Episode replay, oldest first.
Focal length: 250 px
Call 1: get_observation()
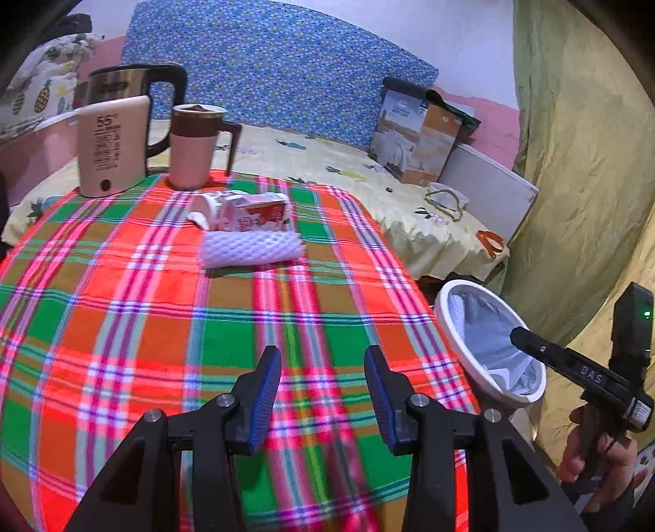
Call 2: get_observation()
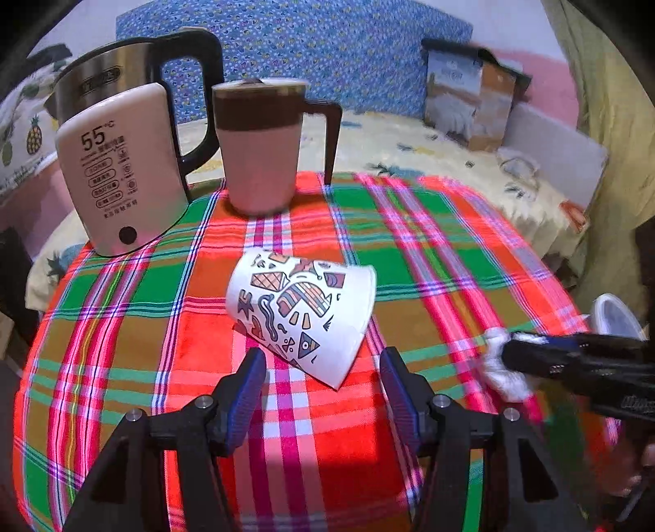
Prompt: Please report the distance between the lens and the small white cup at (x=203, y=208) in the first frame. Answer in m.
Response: 0.263 m

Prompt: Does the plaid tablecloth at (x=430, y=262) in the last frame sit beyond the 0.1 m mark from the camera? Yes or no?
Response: yes

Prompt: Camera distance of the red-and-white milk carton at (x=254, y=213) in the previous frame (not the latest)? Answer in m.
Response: 0.260 m

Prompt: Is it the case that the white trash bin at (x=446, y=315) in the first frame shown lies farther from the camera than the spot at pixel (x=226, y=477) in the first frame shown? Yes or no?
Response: yes

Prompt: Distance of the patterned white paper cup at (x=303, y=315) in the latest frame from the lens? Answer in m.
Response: 0.124 m

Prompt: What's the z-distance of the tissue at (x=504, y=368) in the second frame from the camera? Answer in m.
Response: 0.117 m

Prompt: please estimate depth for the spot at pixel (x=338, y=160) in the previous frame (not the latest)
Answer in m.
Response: 1.120 m

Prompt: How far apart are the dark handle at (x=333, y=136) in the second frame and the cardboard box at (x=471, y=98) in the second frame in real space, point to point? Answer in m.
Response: 1.122 m

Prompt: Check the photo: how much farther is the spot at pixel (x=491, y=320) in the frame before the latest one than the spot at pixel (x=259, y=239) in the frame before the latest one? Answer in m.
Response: 0.158 m

